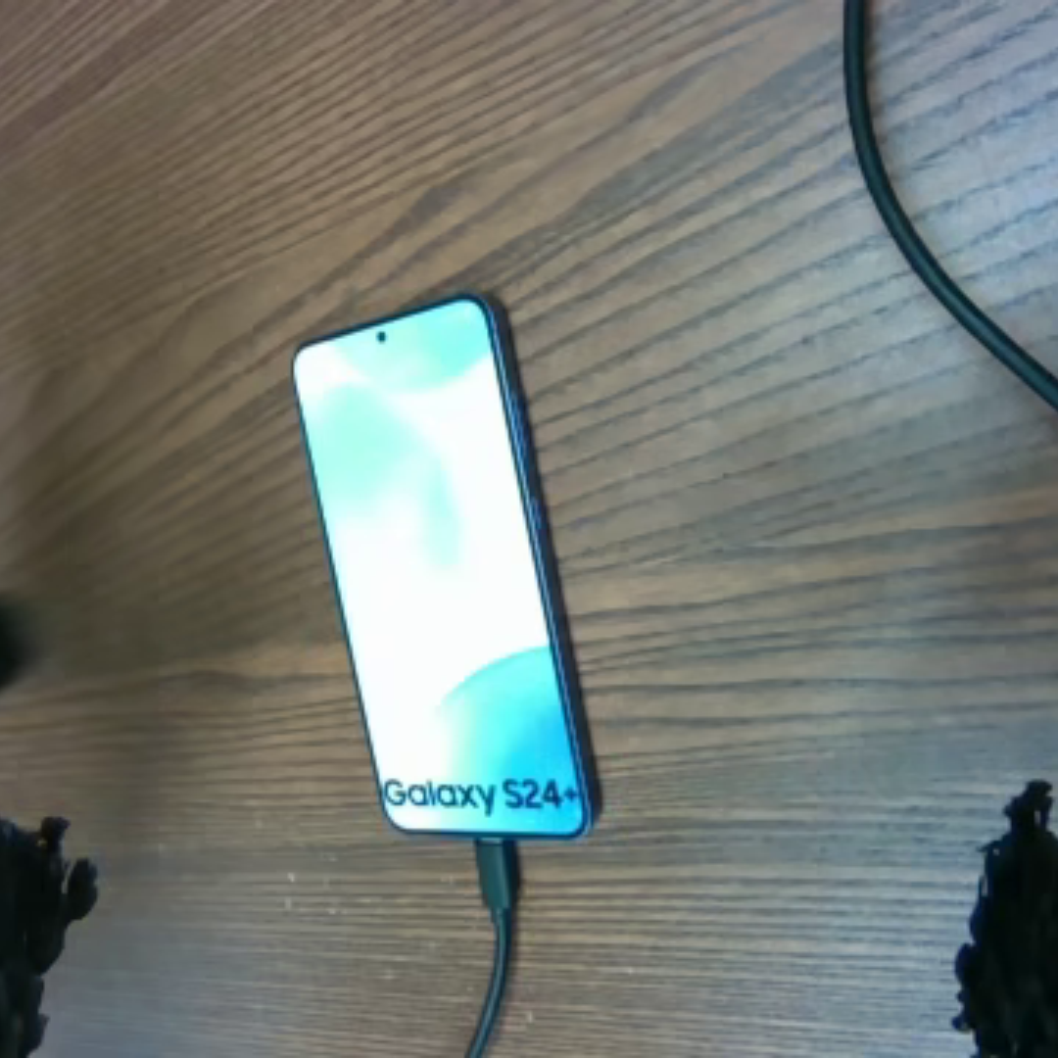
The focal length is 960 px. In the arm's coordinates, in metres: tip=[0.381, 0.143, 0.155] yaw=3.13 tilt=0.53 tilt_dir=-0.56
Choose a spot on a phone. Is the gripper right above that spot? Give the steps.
Phone: pixel (421, 459)
Where the gripper would land: (819, 570)
Gap right in the picture ≈ -0.114 m
Gap up in the picture ≈ 0.023 m
Picture right, in the arm's axes = (cos(yaw), sin(yaw)) = (cos(3.13), sin(3.13)) = (-1.000, 0.012)
Picture up, in the arm's axes = (-sin(yaw), cos(yaw)) = (-0.012, -1.000)
Move = gap right * picture right + gap up * picture up = -0.114 * (-1.000, 0.012) + 0.023 * (-0.012, -1.000) = (0.114, -0.024) m
Target = tip + move = (0.381, 0.143) + (0.114, -0.024) = (0.495, 0.119) m
Distance to move = sqrt(0.114^2 + (-0.024)^2) = 0.116 m
Lined up (within 0.02 m)? 0.116 >= 0.02, so no
